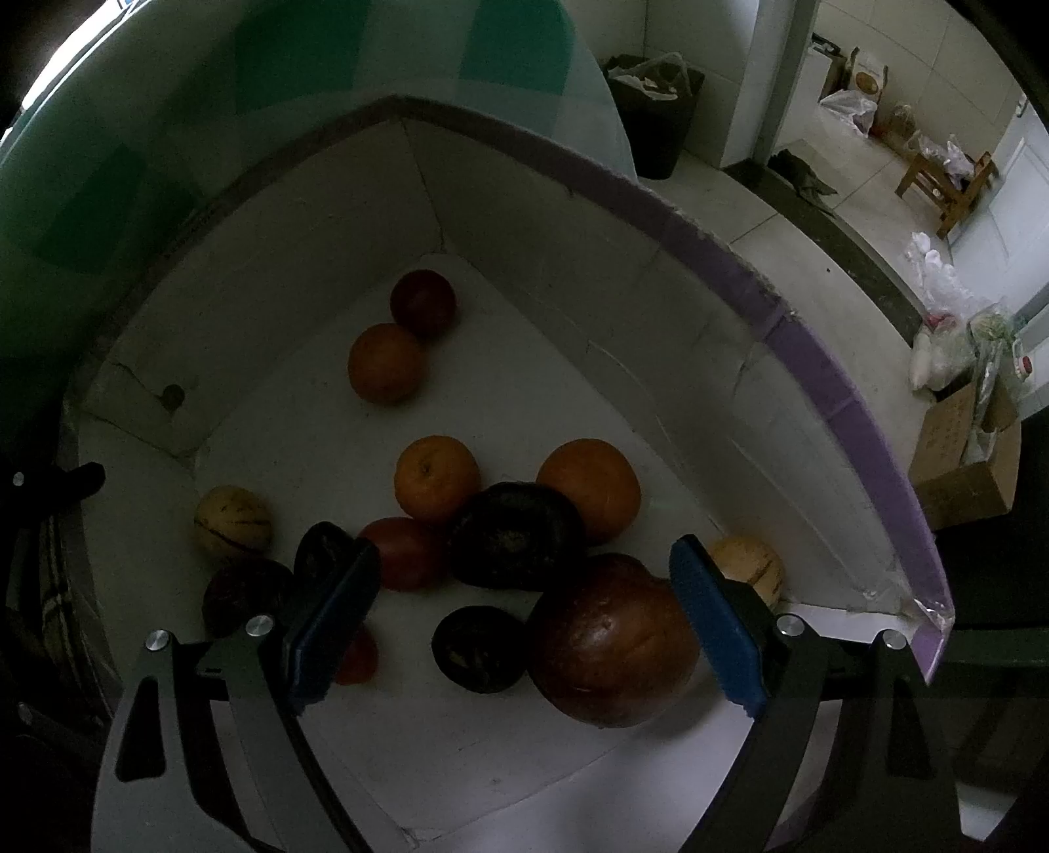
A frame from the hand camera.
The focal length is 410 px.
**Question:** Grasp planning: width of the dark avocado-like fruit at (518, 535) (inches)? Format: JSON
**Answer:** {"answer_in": 2.2}

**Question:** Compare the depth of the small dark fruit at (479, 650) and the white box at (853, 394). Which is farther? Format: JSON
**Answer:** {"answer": "small dark fruit"}

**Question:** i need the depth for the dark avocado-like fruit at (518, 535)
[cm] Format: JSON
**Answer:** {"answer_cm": 14.7}

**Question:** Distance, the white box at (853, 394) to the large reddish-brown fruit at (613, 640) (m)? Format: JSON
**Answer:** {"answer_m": 0.101}

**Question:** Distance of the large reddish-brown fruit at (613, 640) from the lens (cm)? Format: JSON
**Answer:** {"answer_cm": 11.5}

